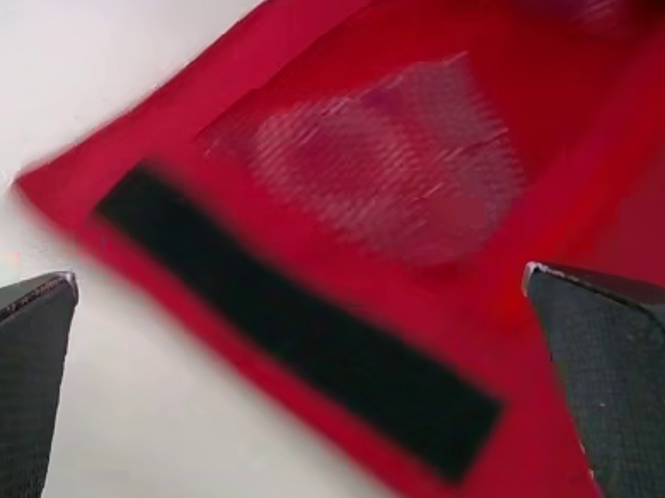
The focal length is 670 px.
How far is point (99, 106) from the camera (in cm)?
22.5
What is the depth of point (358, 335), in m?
0.167
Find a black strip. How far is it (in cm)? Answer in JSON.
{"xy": [411, 396], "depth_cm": 15.6}
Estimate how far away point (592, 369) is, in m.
0.084
